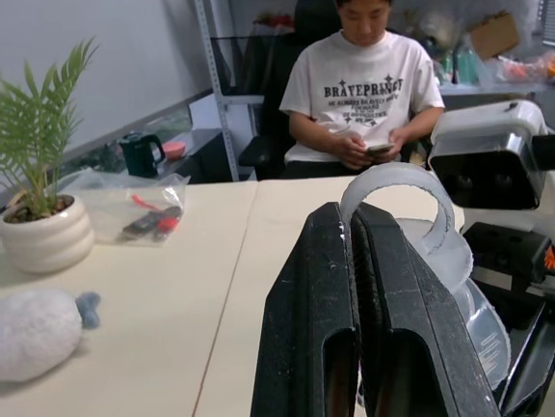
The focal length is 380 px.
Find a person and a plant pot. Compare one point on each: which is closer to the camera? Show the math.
Person: pixel (361, 80), depth: about 121.0 cm
Plant pot: pixel (43, 234), depth: about 46.7 cm
Compare the depths: 46.7 < 121.0
Closer: plant pot
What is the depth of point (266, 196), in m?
0.659
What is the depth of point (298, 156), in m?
1.268
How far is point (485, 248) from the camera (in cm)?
17.2
